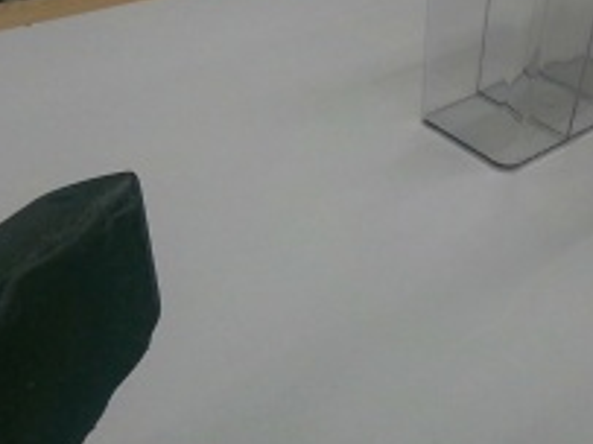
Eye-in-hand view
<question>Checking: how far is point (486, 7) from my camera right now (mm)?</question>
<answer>roughly 244 millimetres</answer>
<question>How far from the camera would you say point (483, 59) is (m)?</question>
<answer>roughly 0.258 metres</answer>
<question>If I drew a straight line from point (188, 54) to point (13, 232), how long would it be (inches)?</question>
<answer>roughly 12.2 inches</answer>
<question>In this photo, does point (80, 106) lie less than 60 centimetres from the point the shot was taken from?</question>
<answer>yep</answer>
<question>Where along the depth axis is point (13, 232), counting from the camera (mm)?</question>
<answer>roughly 77 millimetres</answer>
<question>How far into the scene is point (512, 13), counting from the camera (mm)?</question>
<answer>roughly 235 millimetres</answer>
